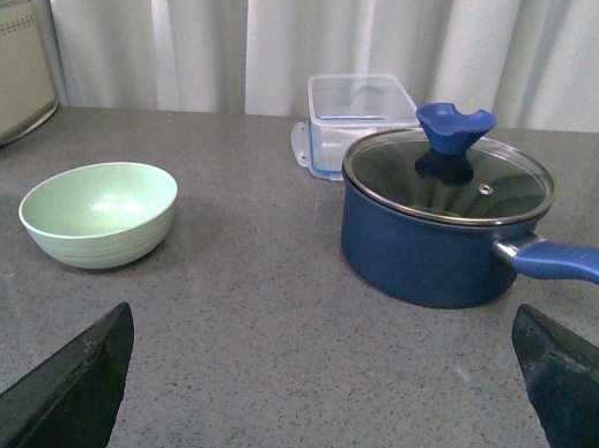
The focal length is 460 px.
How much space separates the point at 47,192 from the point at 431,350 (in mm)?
358

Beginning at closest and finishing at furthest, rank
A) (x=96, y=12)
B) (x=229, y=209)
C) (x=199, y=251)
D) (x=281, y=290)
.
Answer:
1. (x=281, y=290)
2. (x=199, y=251)
3. (x=229, y=209)
4. (x=96, y=12)

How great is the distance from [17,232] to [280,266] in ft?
0.882

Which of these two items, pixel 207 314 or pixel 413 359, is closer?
pixel 413 359

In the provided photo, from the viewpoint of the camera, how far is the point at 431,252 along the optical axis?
347 millimetres

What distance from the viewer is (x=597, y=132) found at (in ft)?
2.383

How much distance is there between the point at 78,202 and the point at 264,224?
0.186m

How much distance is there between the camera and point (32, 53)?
66.7cm

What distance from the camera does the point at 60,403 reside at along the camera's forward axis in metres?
0.070

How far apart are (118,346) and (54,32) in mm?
785

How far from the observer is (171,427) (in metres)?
0.280

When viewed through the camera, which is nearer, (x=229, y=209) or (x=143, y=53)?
(x=229, y=209)

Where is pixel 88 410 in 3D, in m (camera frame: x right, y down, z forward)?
(-0.037, 0.033, 0.079)

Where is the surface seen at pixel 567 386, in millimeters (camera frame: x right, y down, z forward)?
(49, 30, 87)

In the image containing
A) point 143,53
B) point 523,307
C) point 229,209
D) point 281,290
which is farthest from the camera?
point 143,53

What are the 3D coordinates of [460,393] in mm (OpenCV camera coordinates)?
(106, 112, 311)

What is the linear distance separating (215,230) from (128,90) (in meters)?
0.442

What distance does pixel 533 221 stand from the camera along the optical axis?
0.339 m

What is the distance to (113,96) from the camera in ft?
2.510

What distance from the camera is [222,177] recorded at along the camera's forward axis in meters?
0.563

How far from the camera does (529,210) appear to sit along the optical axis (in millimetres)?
340

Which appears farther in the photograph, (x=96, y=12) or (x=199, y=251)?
(x=96, y=12)

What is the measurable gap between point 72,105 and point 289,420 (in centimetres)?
70.2
